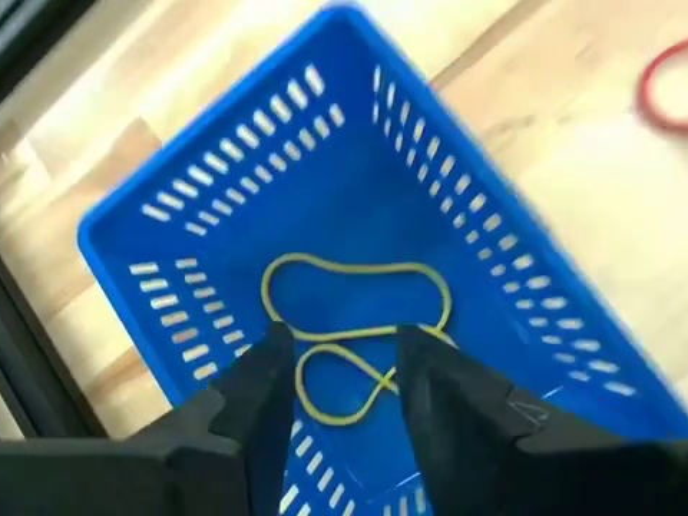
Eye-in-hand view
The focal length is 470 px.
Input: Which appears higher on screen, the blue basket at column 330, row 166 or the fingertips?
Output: The blue basket at column 330, row 166.
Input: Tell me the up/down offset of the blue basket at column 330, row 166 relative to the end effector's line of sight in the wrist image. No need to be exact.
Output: Up: 3 cm.
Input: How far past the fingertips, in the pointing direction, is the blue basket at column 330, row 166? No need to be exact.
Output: 9 cm.
